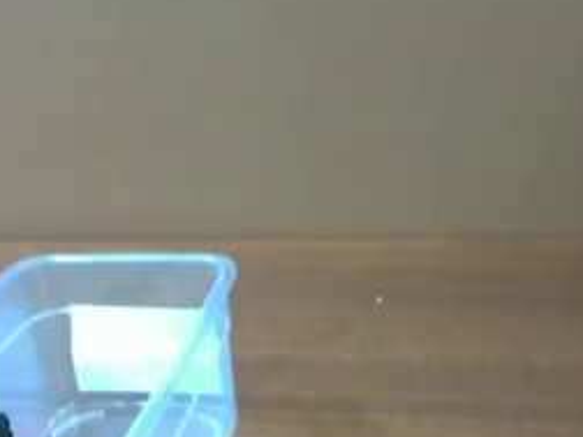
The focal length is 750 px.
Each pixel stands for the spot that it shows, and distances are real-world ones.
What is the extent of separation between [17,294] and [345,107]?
0.961 feet

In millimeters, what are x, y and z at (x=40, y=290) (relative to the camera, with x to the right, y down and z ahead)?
(-139, 40, 446)

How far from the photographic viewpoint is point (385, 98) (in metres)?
0.600

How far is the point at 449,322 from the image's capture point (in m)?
0.516

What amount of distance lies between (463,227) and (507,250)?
0.048 metres

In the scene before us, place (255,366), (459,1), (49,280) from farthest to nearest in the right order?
(459,1)
(255,366)
(49,280)

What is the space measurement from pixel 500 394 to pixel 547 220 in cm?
22.3

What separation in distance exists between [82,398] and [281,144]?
263mm

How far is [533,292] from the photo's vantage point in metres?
0.539

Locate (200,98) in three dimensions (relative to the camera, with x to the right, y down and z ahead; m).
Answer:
(-0.074, -0.101, 0.634)

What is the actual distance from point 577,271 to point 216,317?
29.5 centimetres

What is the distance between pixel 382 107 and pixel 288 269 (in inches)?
5.98

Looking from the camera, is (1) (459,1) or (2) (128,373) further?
(1) (459,1)

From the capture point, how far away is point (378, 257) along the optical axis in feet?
2.020

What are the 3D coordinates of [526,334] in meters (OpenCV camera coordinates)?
(0.158, 0.077, 0.491)

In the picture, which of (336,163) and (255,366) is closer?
(255,366)

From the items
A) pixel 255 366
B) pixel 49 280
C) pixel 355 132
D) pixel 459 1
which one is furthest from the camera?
pixel 355 132

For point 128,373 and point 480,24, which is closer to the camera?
point 128,373

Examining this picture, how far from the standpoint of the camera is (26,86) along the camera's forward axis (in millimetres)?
663

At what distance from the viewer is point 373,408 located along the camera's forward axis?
1.455 ft

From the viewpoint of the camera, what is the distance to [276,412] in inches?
17.74

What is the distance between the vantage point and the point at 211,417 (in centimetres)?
44.5

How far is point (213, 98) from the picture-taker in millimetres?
632
